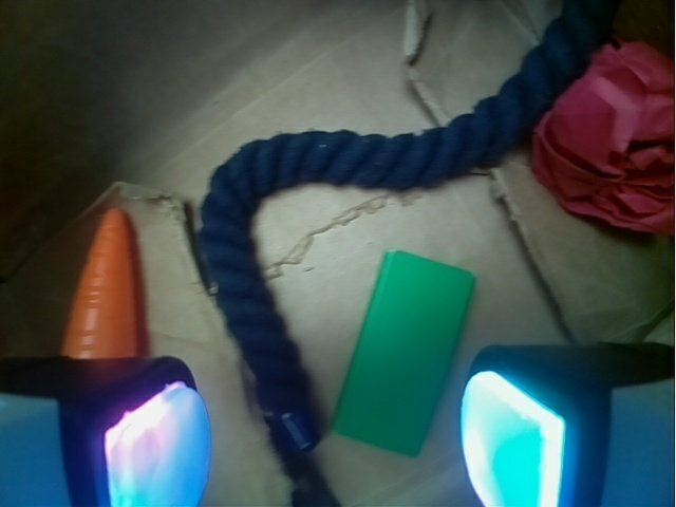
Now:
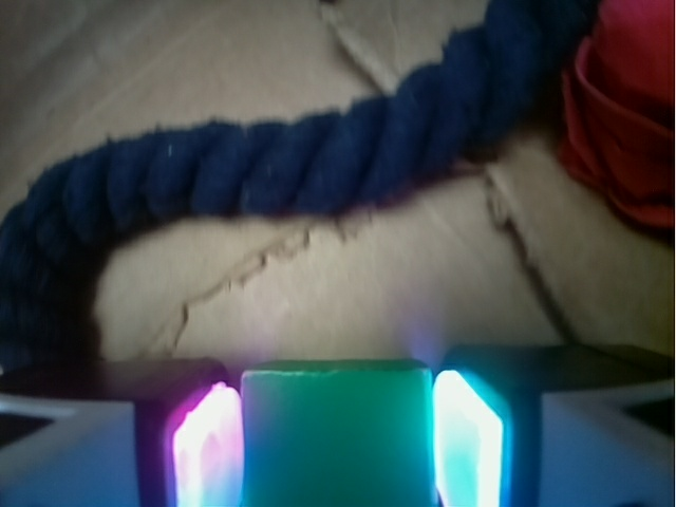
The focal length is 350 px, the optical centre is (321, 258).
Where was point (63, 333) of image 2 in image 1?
[245, 242]
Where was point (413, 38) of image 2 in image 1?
[457, 87]
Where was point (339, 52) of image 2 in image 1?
[411, 89]
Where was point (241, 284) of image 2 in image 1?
[343, 225]
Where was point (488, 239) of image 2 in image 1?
[485, 211]
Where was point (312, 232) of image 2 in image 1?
[387, 199]
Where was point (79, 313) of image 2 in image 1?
[247, 233]
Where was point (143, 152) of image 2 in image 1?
[302, 145]
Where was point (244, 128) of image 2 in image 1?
[363, 137]
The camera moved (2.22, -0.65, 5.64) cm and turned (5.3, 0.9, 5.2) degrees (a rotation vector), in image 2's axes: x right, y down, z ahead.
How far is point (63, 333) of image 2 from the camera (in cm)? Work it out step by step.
Match in image 1: (245, 242)
Lens distortion: too large to triangulate
Depth by eye ≈ 6.5 cm
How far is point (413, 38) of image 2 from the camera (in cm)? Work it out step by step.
Match in image 1: (457, 87)
Lens distortion: too large to triangulate
Depth by eye ≈ 7.5 cm
